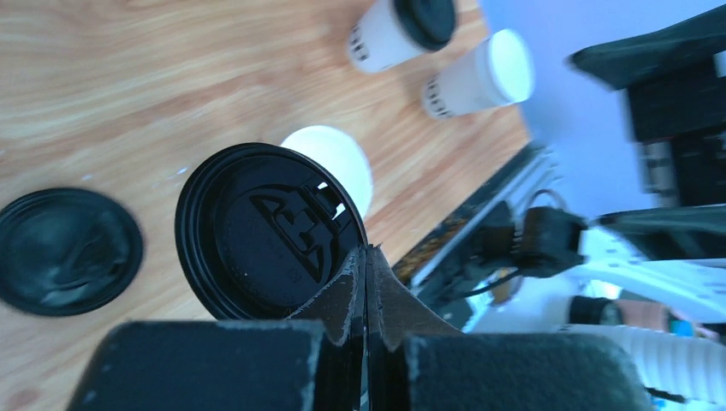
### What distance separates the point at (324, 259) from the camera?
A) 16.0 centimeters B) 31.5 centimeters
A

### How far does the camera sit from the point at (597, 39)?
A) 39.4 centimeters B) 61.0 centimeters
B

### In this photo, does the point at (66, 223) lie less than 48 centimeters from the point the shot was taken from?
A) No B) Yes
B

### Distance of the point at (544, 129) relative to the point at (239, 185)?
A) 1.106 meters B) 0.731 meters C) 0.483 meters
B

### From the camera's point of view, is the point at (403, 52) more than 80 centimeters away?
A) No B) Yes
A

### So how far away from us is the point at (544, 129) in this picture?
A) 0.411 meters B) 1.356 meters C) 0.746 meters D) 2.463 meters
C

